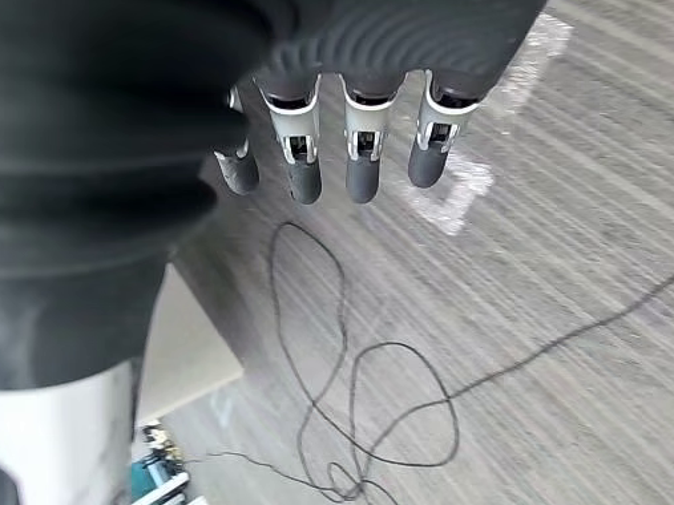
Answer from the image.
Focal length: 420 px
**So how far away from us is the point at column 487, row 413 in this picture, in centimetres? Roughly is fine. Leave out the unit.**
85

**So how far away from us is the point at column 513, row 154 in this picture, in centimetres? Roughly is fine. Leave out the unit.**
68

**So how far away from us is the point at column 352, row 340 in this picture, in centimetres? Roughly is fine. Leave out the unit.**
108

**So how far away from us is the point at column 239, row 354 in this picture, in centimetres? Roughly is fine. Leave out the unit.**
155

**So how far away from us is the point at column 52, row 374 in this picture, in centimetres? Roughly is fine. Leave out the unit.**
8

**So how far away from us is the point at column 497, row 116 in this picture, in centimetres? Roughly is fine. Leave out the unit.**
69

